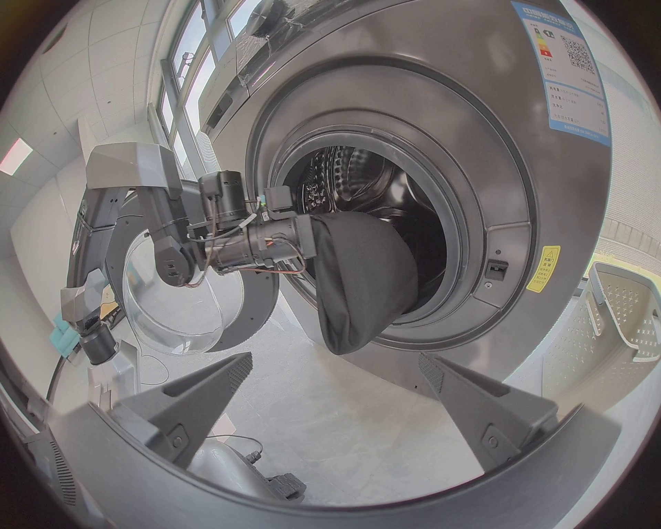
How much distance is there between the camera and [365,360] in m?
0.47

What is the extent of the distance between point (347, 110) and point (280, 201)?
11.8 cm

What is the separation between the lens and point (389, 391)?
17.56 inches

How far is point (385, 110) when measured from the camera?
0.12 meters

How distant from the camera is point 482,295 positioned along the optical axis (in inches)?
6.52

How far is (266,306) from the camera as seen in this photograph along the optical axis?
1.385 feet

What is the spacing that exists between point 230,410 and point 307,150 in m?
0.80

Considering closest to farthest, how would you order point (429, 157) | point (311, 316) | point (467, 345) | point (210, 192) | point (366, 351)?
1. point (429, 157)
2. point (210, 192)
3. point (467, 345)
4. point (366, 351)
5. point (311, 316)

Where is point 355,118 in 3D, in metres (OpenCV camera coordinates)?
(0.023, -0.141, 0.142)

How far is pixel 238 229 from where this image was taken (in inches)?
7.23

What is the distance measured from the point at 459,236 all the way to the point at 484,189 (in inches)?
2.05

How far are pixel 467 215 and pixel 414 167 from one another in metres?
0.07

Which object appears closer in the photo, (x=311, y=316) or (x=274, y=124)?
(x=274, y=124)

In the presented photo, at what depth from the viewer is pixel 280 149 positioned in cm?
22.0

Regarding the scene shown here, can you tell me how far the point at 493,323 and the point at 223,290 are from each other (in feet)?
1.47

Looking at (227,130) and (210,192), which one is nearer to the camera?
(210,192)

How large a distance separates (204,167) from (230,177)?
250.8cm

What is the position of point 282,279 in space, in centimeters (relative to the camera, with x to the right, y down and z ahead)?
(-13.4, 4.0, 47.4)

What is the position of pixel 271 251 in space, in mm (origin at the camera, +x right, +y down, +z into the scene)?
(-68, -15, 193)

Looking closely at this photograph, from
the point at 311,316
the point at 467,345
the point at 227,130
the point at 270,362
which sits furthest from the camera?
the point at 270,362

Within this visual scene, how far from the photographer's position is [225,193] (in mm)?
168

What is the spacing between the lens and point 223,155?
0.976ft

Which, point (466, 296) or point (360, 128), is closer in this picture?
point (360, 128)
